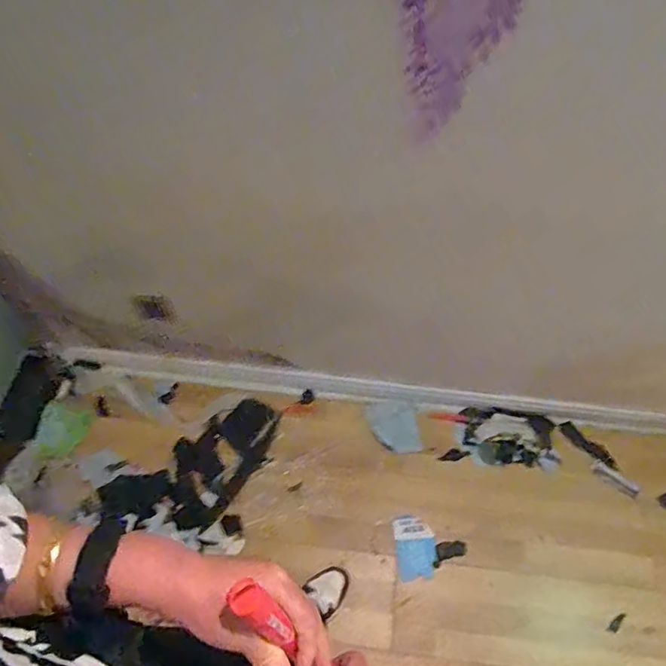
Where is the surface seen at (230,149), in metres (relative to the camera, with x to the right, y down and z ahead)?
(-0.166, -0.296, 0.861)

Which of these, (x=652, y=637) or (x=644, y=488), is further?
(x=644, y=488)

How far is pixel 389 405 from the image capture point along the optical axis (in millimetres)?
1474

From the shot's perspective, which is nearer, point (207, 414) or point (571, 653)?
point (571, 653)

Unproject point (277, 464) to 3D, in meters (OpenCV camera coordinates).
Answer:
(-0.149, 0.353, 1.432)

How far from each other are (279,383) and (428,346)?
42.2 centimetres

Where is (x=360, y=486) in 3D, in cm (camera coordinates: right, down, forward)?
(7.3, 40.5, 140.9)

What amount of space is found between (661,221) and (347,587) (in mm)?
1096

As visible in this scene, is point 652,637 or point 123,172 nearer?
point 123,172

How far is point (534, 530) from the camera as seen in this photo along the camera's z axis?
4.391 feet

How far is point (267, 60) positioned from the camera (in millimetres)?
713

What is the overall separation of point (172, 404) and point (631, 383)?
1.25 m

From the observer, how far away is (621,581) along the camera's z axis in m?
1.29

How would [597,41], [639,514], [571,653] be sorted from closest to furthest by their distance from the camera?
1. [597,41]
2. [571,653]
3. [639,514]

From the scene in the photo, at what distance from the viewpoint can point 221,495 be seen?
1385 millimetres

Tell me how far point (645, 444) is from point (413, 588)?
2.373ft

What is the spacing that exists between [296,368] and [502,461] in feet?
2.00

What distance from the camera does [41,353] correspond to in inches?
56.26

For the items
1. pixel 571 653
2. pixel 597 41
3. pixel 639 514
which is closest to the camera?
pixel 597 41

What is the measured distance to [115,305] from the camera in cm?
129.9

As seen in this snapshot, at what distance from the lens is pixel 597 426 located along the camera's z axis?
1.45m

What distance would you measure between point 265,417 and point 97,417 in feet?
1.53

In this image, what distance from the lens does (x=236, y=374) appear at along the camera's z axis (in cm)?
148.6
